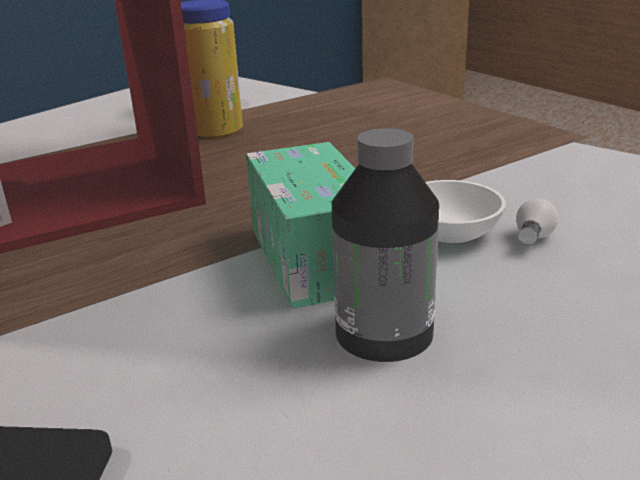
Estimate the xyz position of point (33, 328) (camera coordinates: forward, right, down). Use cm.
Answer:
(44.8, -18.6, 5.7)

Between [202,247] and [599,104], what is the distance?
11.591 feet

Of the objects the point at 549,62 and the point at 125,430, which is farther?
the point at 549,62

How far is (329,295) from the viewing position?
459 millimetres

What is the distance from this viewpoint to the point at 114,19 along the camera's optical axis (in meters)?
3.18

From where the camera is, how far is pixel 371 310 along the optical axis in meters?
0.39

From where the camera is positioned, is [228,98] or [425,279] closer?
[425,279]

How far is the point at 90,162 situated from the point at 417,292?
43.0 centimetres

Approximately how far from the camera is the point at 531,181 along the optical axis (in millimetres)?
629

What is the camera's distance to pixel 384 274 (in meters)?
0.38

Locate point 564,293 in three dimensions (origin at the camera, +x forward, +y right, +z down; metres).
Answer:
(0.461, 0.163, 0.036)

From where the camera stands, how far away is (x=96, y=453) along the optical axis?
1.082ft

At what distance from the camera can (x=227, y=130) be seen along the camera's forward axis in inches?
29.89

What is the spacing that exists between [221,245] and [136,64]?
0.797 ft

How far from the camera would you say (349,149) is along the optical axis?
2.361ft

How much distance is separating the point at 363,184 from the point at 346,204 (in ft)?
0.05

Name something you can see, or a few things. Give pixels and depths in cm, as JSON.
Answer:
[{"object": "bowl", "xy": [466, 208], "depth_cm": 56.1}, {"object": "box", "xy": [297, 216], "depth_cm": 42.7}]

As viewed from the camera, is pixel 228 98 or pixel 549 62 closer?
pixel 228 98
